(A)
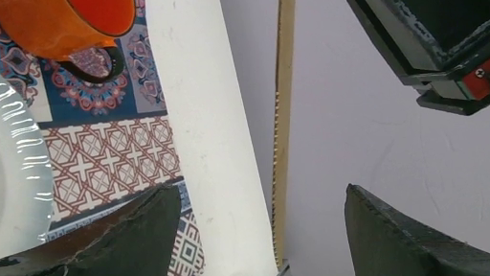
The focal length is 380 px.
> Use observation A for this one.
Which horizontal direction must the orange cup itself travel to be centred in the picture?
right
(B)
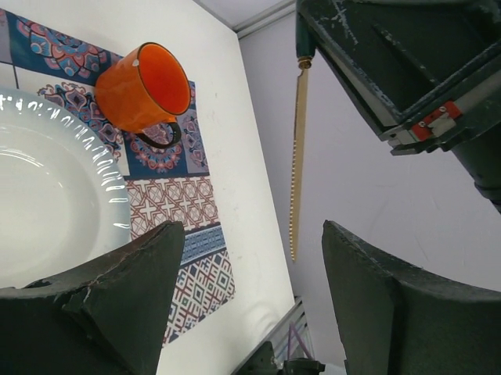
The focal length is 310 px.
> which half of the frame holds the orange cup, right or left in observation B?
left
